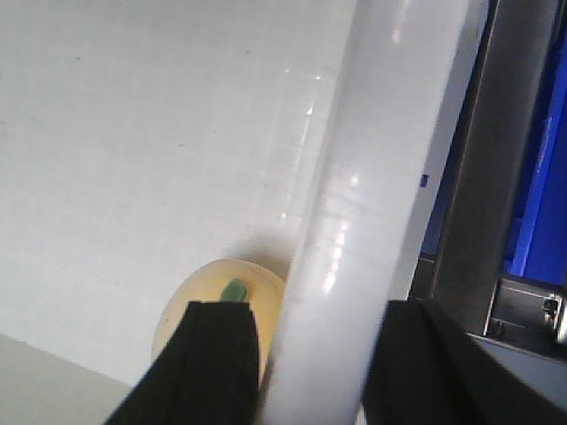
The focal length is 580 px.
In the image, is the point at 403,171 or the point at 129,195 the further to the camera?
the point at 129,195

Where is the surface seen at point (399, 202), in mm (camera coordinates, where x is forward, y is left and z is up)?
(82, -17, 1)

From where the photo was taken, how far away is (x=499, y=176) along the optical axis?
0.34m

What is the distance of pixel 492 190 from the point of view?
0.34 meters

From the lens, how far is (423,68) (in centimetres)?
7.9

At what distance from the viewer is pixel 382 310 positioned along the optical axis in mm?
86

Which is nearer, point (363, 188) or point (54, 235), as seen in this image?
point (363, 188)

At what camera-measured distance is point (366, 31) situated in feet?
0.26

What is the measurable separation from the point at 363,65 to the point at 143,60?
0.28m

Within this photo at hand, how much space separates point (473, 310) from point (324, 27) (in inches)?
7.16

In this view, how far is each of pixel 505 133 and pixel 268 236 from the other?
0.497ft

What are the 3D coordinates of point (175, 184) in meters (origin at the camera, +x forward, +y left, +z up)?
(0.336, 0.062, 0.016)

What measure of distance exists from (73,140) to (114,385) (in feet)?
0.48

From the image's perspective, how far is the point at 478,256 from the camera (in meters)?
0.34

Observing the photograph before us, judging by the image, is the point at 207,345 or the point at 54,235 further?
the point at 54,235

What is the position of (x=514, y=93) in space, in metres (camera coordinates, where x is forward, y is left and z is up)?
(0.335, -0.136, 0.070)

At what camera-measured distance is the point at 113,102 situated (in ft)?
1.13

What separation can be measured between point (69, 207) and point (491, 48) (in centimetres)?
26.7

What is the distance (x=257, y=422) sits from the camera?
0.09m

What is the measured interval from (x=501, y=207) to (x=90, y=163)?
0.24m

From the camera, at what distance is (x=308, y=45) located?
308 millimetres
